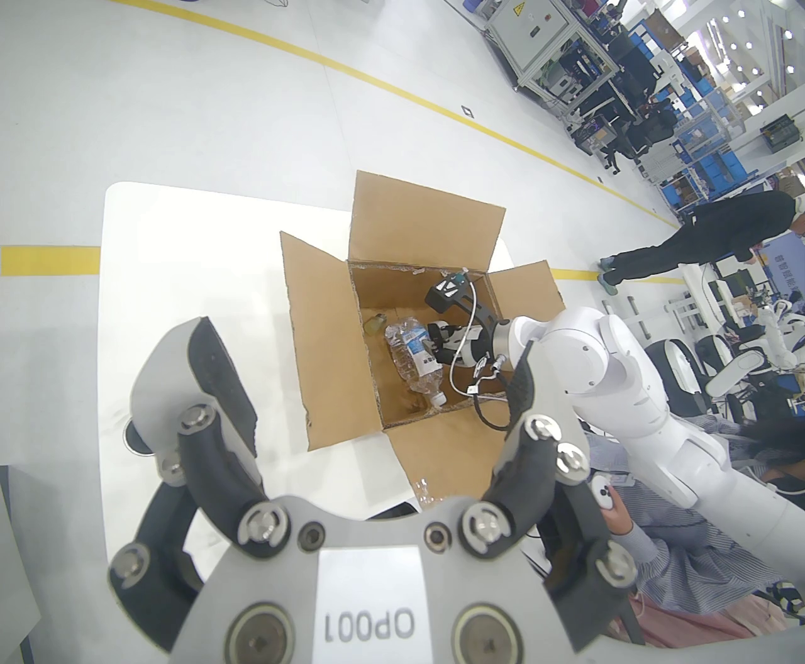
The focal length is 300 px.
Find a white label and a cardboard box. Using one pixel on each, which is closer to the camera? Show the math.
White label: pixel (415, 344), depth ≈ 56.7 cm
Cardboard box: pixel (409, 231), depth ≈ 45.2 cm
Compare the depths: 45.2 < 56.7
Closer to the camera: cardboard box
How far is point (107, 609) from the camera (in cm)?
65.0
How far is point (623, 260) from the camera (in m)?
2.795
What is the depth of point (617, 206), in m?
4.423
